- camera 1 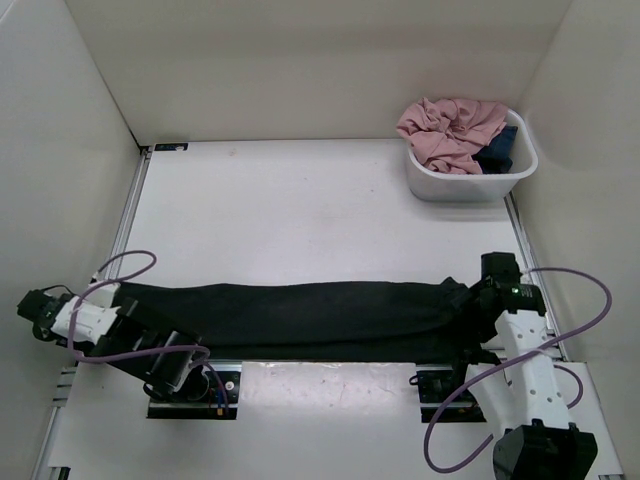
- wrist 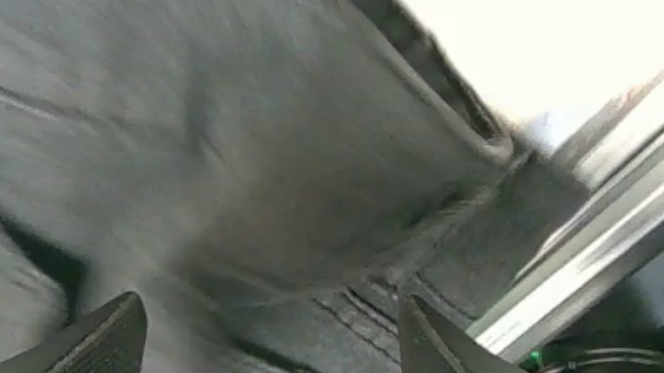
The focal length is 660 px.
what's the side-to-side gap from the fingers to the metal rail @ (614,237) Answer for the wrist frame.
10.4 centimetres to the right to line up with the metal rail @ (614,237).
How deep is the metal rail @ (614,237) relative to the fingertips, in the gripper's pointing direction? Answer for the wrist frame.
Around 4.7 centimetres to go.
